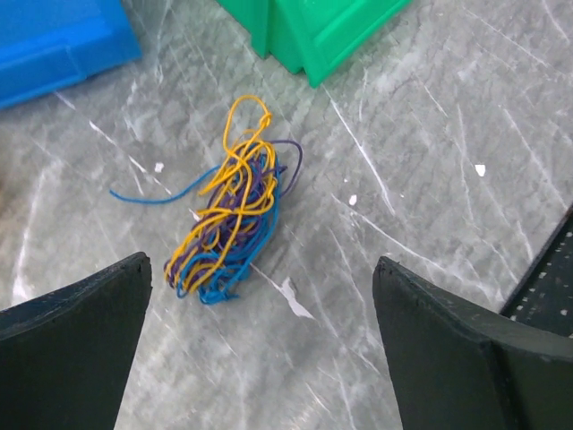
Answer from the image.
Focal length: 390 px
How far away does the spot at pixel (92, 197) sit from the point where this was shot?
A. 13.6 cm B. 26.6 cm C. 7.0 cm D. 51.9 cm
B. 26.6 cm
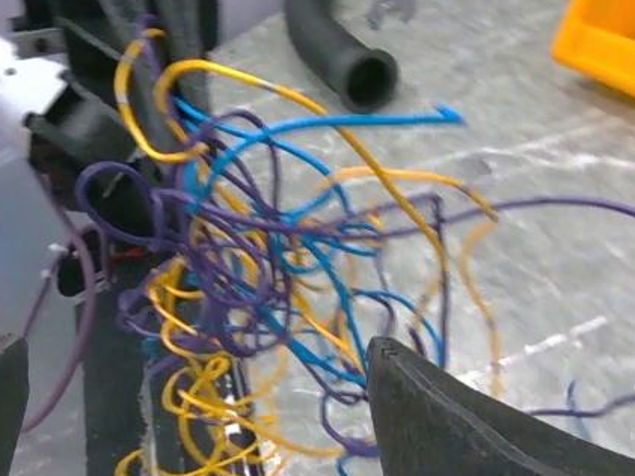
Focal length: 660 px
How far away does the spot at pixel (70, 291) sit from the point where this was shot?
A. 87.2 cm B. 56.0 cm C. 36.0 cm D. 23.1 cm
B. 56.0 cm
